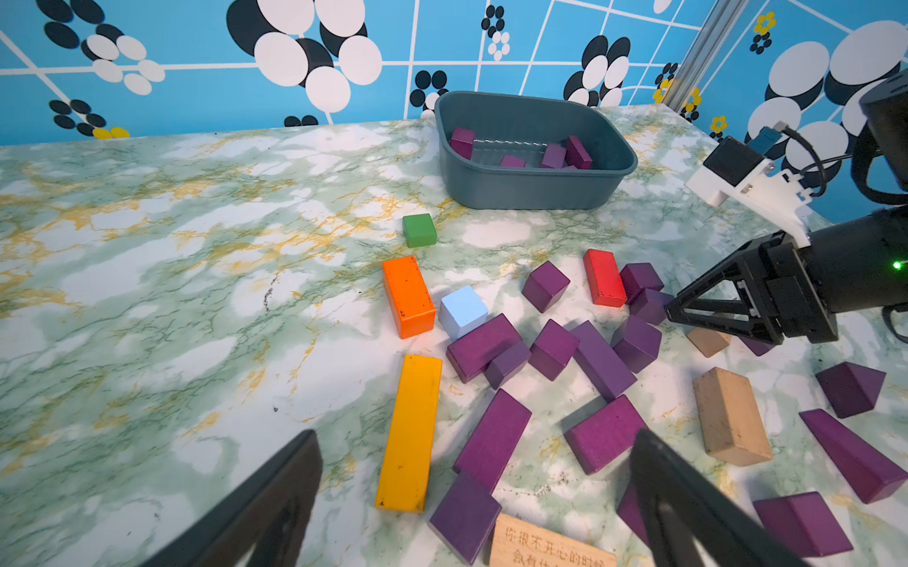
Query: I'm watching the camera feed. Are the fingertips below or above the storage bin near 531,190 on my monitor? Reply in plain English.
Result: The fingertips appear below the storage bin near 531,190 in the photo.
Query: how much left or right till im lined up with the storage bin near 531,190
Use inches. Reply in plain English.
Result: The lateral move that lines the hand up with the storage bin near 531,190 is 2.8 in right.
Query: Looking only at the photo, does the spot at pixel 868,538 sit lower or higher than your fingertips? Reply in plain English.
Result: The spot at pixel 868,538 is lower in the photo.
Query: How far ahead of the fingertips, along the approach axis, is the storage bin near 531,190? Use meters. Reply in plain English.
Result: For the fingertips to be even with the storage bin near 531,190, the arm must advance 0.296 m.
